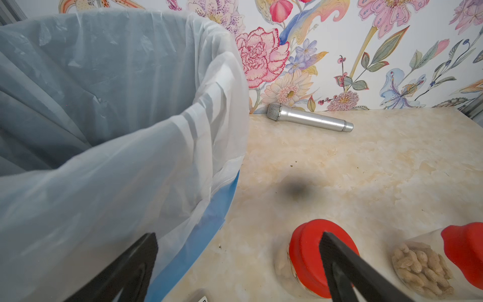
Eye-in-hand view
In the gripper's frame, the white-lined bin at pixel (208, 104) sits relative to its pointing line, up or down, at 6.2 cm up.
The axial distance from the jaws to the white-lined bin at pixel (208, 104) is 4.6 cm.
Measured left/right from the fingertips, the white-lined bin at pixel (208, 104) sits 1.9 cm to the left.
